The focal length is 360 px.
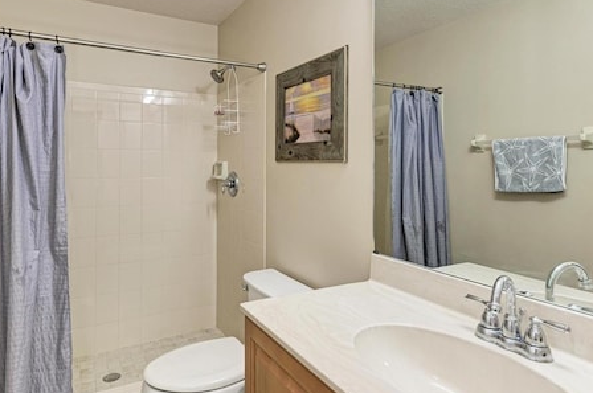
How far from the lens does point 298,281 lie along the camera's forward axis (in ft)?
5.85

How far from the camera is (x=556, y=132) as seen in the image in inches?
36.7

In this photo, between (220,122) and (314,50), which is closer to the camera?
(314,50)

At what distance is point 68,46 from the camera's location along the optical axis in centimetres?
204

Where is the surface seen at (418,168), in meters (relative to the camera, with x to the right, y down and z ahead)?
(0.41, -0.10, 1.29)

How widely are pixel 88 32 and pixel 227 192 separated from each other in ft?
4.49

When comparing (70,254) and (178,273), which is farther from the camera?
(178,273)

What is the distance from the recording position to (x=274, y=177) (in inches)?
76.9

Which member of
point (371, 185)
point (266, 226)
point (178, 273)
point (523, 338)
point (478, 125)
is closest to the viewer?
point (523, 338)

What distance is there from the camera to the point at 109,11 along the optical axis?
2.13 metres

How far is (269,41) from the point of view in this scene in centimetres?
193

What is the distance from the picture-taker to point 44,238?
4.88 ft

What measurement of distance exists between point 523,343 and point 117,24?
2560 mm

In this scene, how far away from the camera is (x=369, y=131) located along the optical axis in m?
1.38

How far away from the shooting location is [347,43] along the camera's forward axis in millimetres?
1439

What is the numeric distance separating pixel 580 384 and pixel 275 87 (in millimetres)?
1582

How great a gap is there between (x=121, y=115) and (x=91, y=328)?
138 cm

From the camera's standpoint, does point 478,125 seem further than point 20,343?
No

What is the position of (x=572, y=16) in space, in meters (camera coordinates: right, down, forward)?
(0.63, -0.42, 0.88)

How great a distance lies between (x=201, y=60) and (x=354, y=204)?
1.15 m

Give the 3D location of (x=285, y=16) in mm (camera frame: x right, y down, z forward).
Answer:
(-63, -929, 1789)

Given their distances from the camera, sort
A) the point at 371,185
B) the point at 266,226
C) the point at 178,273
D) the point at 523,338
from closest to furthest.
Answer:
the point at 523,338 → the point at 371,185 → the point at 266,226 → the point at 178,273

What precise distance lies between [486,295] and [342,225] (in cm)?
60
